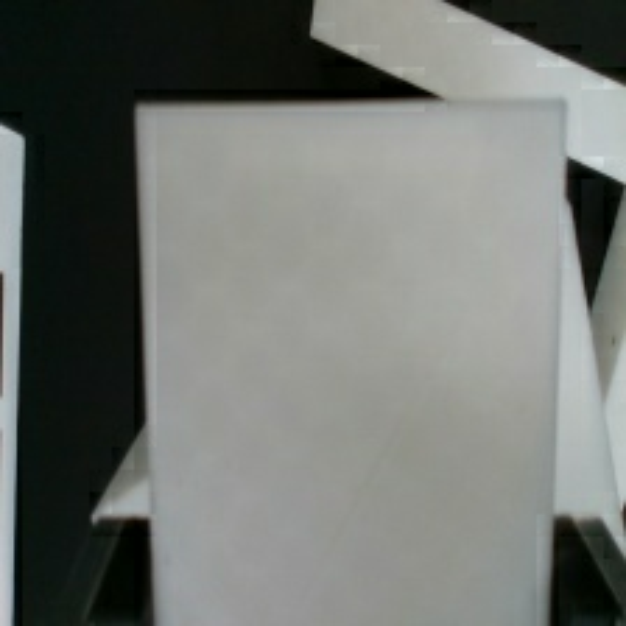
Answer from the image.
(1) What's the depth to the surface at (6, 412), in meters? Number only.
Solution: 0.270
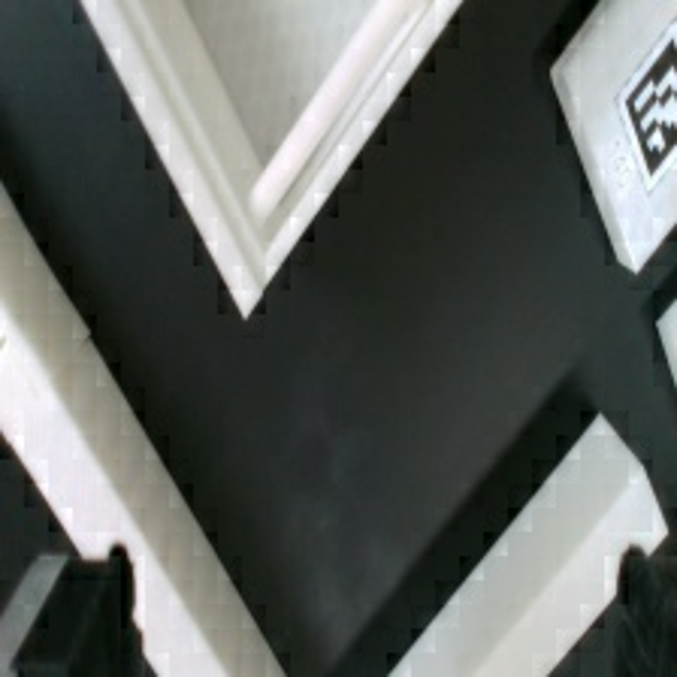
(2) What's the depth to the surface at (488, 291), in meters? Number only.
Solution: 0.195
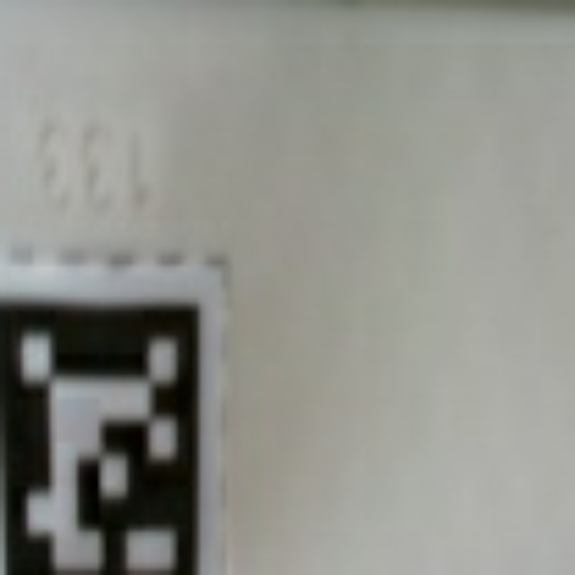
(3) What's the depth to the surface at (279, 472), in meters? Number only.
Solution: 0.098
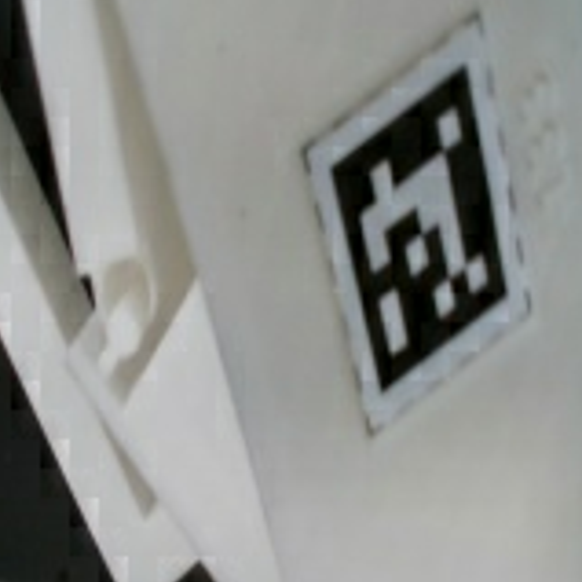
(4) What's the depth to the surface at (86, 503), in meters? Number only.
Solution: 0.252
